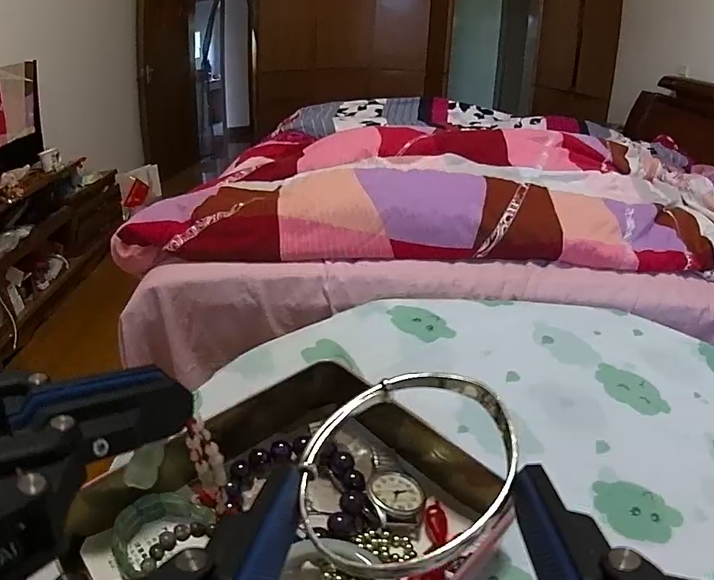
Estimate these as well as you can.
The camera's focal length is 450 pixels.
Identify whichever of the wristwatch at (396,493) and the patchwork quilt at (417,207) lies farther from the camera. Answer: Between the wristwatch at (396,493) and the patchwork quilt at (417,207), the more distant from the lens is the patchwork quilt.
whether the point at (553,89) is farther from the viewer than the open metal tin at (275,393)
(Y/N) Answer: Y
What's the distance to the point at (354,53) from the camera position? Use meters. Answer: The scene depth at the point at (354,53) is 2.80 meters.
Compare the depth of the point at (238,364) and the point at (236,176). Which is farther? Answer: Between the point at (238,364) and the point at (236,176), the object deeper in the scene is the point at (236,176).
